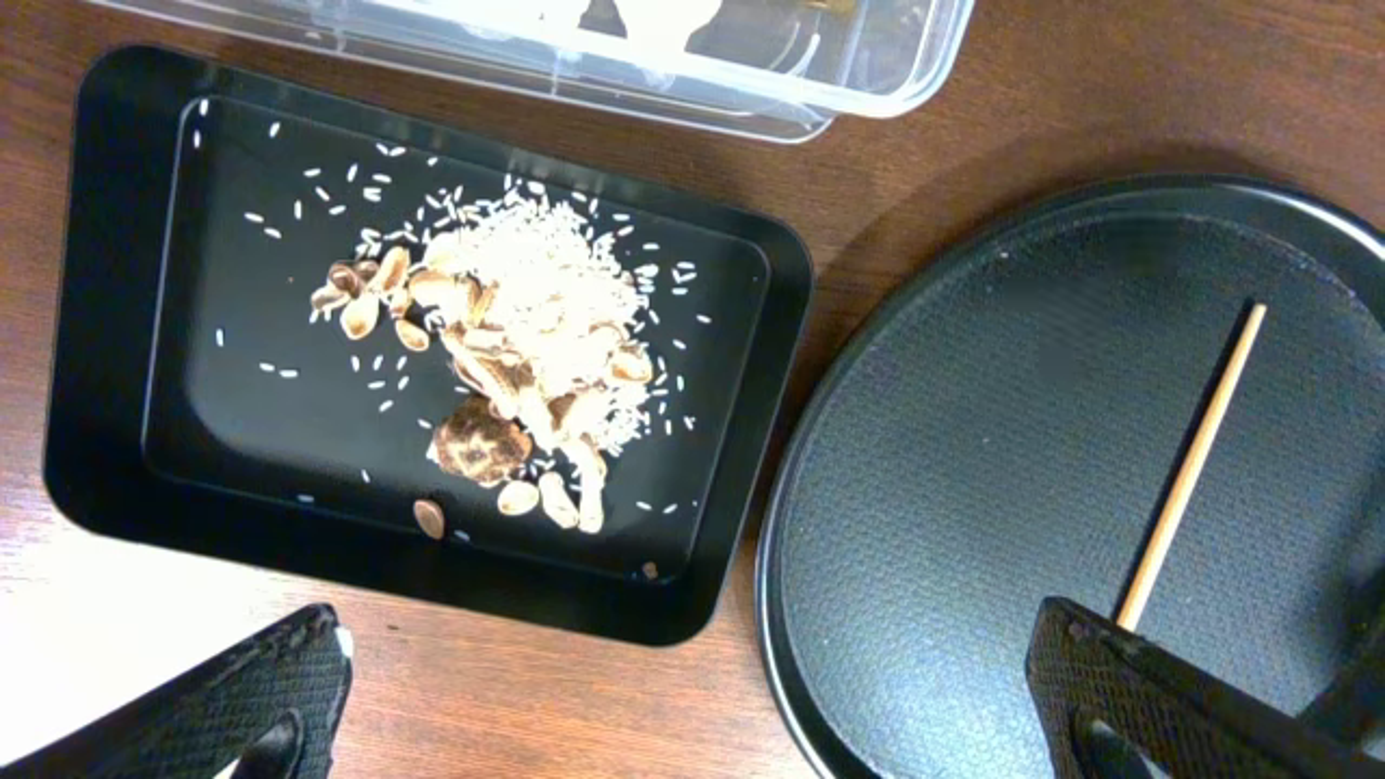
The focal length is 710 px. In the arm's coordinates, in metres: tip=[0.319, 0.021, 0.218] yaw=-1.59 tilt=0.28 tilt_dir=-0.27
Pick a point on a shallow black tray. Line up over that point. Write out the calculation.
Shallow black tray: at (130, 260)
Spot straight below the gripper: (657, 372)
Error right in the image ≈ -0.213 m
Error up in the image ≈ 0.049 m
Image right, in the arm's axes = (cos(yaw), sin(yaw)) = (cos(-1.59), sin(-1.59)) = (-0.019, -1.000)
Image up, in the arm's axes = (-sin(yaw), cos(yaw)) = (1.000, -0.019)
Move = error right · image right + error up · image up = -0.213 · (-0.019, -1.000) + 0.049 · (1.000, -0.019) = (0.053, 0.212) m
New position = tip + move = (0.319, 0.021) + (0.053, 0.212) = (0.372, 0.233) m
Length of the move = √(0.053² + 0.212²) = 0.219 m
Lined up already (within 0.02 m)? 0.219 ≥ 0.02, so no
